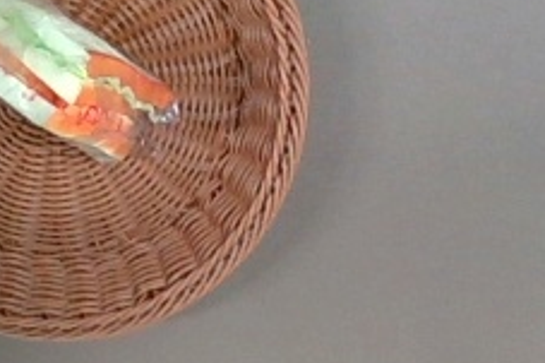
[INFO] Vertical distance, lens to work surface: 57 centimetres
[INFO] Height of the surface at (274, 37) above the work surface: 4 centimetres
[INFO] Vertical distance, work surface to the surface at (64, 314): 5 centimetres
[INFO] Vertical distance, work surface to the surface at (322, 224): 0 centimetres
